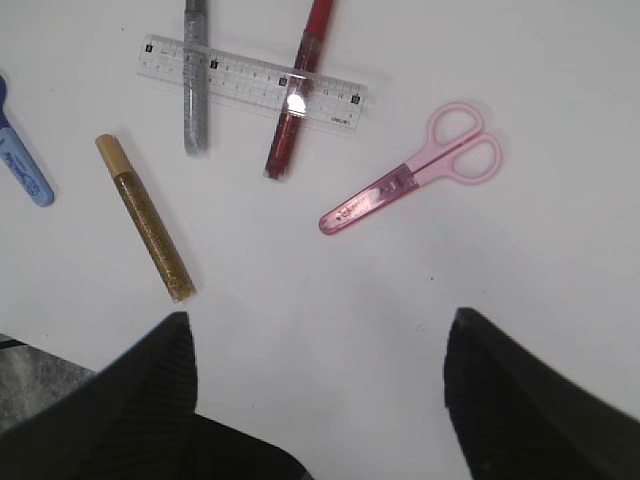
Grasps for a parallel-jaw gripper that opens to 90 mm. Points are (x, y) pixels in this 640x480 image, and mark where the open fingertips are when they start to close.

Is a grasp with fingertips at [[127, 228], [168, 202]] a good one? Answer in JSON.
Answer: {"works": true}

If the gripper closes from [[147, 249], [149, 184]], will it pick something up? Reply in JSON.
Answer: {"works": false, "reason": "slips"}

